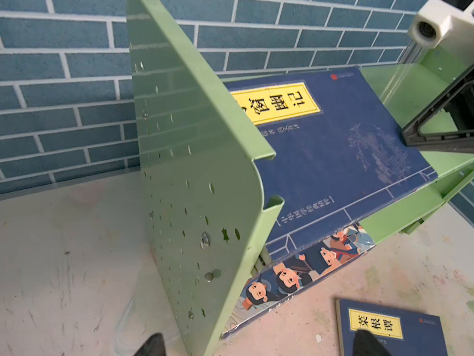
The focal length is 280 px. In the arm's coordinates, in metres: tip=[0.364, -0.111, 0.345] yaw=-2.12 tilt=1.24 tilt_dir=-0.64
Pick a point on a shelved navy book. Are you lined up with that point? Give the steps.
Shelved navy book: at (344, 167)
Going straight down, the gripper lands: below the picture
Gap right in the picture ≈ 0.074 m
Gap up in the picture ≈ 0.121 m
Picture right, in the arm's axes = (cos(yaw), sin(yaw)) = (cos(-2.12), sin(-2.12)) = (-0.522, -0.853)
Picture up, in the arm's axes = (-sin(yaw), cos(yaw)) = (0.853, -0.522)
Move = gap right × picture right + gap up × picture up = 0.074 × (-0.522, -0.853) + 0.121 × (0.853, -0.522) = (0.065, -0.126) m
Target = tip + move = (0.364, -0.111) + (0.065, -0.126) = (0.429, -0.237) m
Length of the move = √(0.065² + (-0.126)²) = 0.142 m
Lined up (within 0.02 m)? 0.142 ≥ 0.02, so no
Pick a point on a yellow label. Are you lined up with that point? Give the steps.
Yellow label: at (273, 103)
Going straight down, the gripper lands: below the picture
Gap right in the picture ≈ 0.018 m
Gap up in the picture ≈ 0.167 m
Picture right, in the arm's axes = (cos(yaw), sin(yaw)) = (cos(-2.12), sin(-2.12)) = (-0.522, -0.853)
Picture up, in the arm's axes = (-sin(yaw), cos(yaw)) = (0.853, -0.522)
Move = gap right × picture right + gap up × picture up = 0.018 × (-0.522, -0.853) + 0.167 × (0.853, -0.522) = (0.133, -0.103) m
Target = tip + move = (0.364, -0.111) + (0.133, -0.103) = (0.497, -0.214) m
Length of the move = √(0.133² + (-0.103)²) = 0.168 m
Lined up (within 0.02 m)? 0.168 ≥ 0.02, so no
